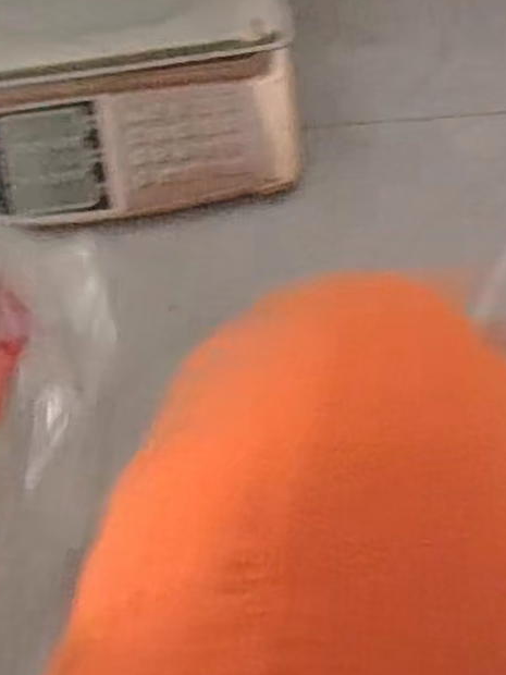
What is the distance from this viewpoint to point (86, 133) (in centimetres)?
71.8

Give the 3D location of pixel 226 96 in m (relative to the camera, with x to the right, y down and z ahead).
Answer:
(-0.024, -0.222, 0.725)

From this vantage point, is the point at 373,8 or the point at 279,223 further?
the point at 373,8

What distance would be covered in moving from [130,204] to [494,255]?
1.138ft

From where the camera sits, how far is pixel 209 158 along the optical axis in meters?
0.74

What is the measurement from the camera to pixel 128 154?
0.73 meters

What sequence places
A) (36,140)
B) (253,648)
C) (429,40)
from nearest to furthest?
1. (253,648)
2. (36,140)
3. (429,40)

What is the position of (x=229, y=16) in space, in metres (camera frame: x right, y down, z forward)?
(-0.023, -0.301, 0.734)

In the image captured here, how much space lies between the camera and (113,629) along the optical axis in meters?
0.29

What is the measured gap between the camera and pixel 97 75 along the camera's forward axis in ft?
2.33

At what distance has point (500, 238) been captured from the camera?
29.98 inches

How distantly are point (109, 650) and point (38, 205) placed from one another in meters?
0.50

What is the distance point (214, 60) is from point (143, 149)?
0.10 meters

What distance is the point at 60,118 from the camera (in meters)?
0.71

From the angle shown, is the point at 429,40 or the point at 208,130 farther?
the point at 429,40

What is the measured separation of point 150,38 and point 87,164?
141 mm

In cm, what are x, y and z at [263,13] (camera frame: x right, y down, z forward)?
(1.0, -30.0, 72.3)

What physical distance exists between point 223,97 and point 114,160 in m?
0.12

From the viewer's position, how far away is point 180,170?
739 millimetres

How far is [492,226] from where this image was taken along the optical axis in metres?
0.77

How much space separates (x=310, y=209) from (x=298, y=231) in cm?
2.4

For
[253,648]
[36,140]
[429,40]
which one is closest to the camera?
[253,648]

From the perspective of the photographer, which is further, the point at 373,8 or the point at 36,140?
the point at 373,8
